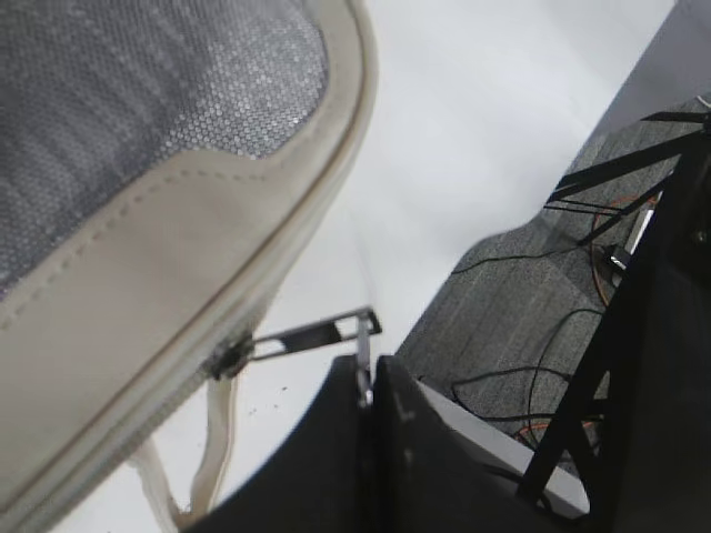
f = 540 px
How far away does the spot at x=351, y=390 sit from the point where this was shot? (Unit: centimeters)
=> 9.9
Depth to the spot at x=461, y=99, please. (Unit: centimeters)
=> 32.7
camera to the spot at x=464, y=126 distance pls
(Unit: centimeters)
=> 32.5
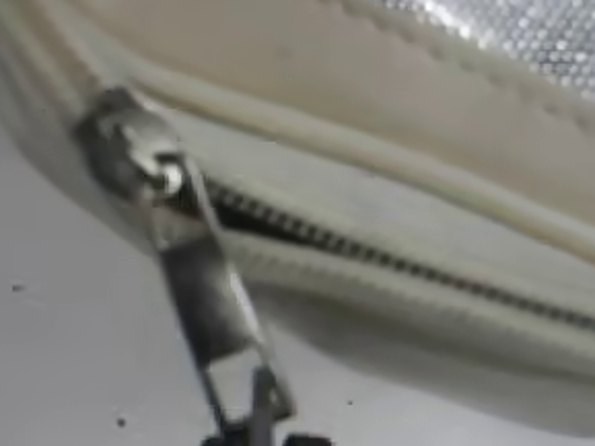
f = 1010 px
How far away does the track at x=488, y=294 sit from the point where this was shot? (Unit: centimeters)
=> 9.8
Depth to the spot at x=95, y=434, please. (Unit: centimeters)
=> 22.5
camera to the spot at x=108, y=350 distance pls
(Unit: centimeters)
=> 22.7
